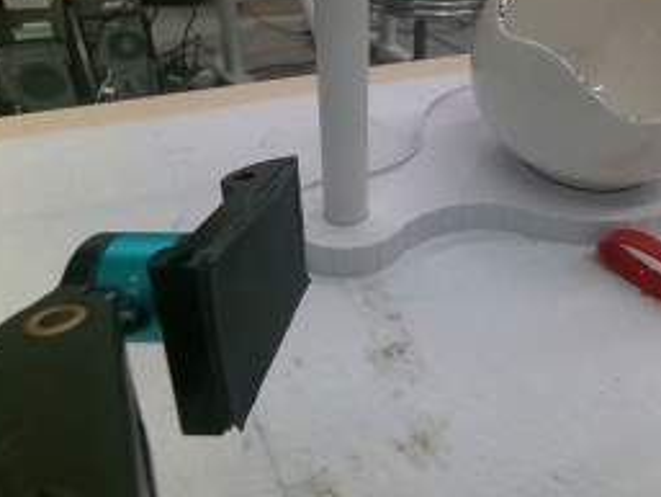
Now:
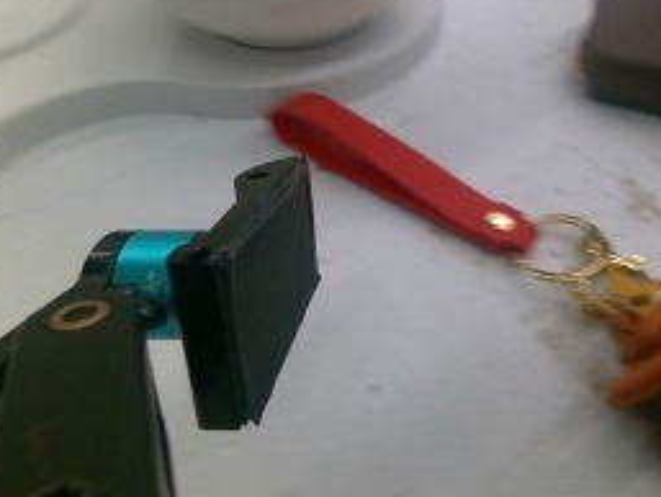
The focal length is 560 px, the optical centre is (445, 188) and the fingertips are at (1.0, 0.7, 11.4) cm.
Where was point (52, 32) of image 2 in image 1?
[412, 154]
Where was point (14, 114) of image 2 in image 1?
[415, 218]
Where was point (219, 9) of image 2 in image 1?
[565, 155]
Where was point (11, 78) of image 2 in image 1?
[399, 189]
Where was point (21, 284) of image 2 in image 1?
[444, 354]
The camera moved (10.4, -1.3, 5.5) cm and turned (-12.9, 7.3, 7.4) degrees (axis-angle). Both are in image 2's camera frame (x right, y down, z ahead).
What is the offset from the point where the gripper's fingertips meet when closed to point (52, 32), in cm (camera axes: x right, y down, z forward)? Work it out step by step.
Same point in image 1: (412, 154)
Lens distortion: small
Corrected for the turn = (412, 154) rotated by (12.9, -7.3, -7.4) degrees = (324, 32)
Parallax in x = 324 - 52 = 272 px
Pixels from centre = 324 - 445 = -121 px
Depth = (focal length * move right - pixels from centre * move ahead) / parallax = (560 * 10.4 - (-121) * 5.5) / 272 = (5824 - (-665.5)) / 272 = 6489.5 / 272 = 23.9 cm
Right of the camera: about -17.0 cm
Down from the camera: about -6.7 cm
From the fingertips = (right, down, depth) - fingertips = (-17.0, -6.7, 23.9) - (1.0, 0.7, 11.4) = (-18.0, -7.4, 12.5) cm
Would closing now pinch that exact spot? no
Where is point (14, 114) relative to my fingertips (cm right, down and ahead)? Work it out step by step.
Same point in image 1: (415, 218)
Lens distortion: small
Corrected for the turn = (415, 218) rotated by (12.9, -7.3, -7.4) degrees = (338, 99)
Parallax in x = 338 - 14 = 324 px
Pixels from centre = 338 - 445 = -107 px
Depth = (focal length * move right - pixels from centre * move ahead) / parallax = (560 * 10.4 - (-107) * 5.5) / 324 = (5824 - (-588.5)) / 324 = 6412.5 / 324 = 19.8 cm
Right of the camera: about -15.4 cm
Down from the camera: about -2.6 cm
From the fingertips = (right, down, depth) - fingertips = (-15.4, -2.6, 19.8) - (1.0, 0.7, 11.4) = (-16.4, -3.3, 8.4) cm
Would closing now pinch that exact spot? no
